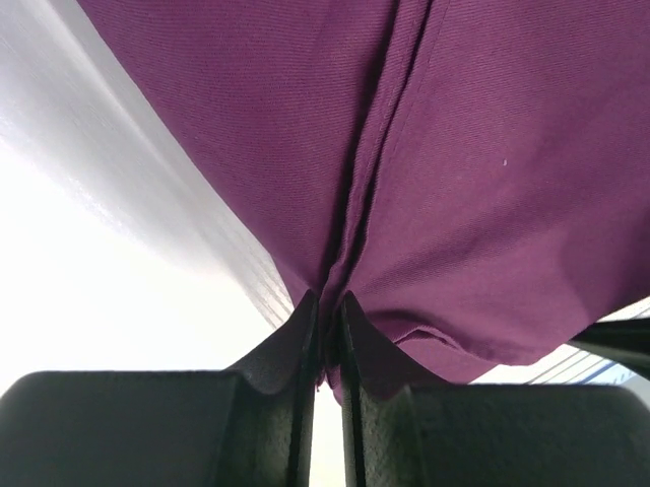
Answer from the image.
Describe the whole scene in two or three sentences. A plum-purple piece of fabric with a stitched seam or hem is pinched between two dark gripper fingers at the bottom of the view. Behind it is a bright white surface, with a dark object and some thin stripes visible at the lower right.
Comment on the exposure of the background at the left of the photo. The white area at the left is very bright and looks overexposed, with little detail.
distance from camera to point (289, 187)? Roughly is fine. ~13 cm.
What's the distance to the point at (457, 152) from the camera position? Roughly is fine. ~14 cm.
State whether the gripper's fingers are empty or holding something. Holding something
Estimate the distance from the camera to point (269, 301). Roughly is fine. ~21 cm.
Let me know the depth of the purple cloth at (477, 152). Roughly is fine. ~14 cm.
